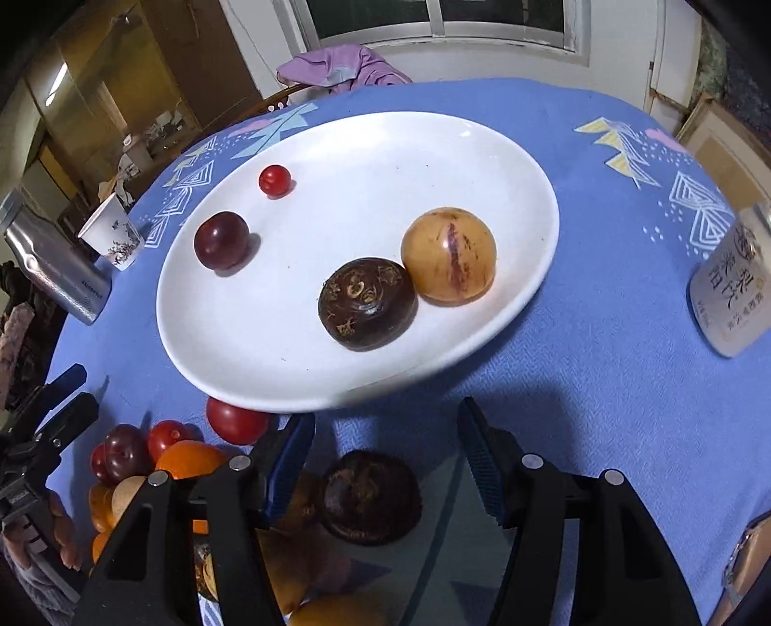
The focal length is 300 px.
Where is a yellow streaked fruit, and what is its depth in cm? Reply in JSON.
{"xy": [448, 255], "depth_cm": 11.9}
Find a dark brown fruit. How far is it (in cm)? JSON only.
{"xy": [367, 303], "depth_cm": 12.2}
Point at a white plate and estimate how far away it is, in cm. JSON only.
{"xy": [385, 192], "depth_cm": 19.6}
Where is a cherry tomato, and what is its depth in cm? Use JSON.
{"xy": [274, 180], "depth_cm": 20.8}
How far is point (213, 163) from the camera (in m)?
0.324
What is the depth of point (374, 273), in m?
0.126
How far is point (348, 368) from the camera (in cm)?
13.4
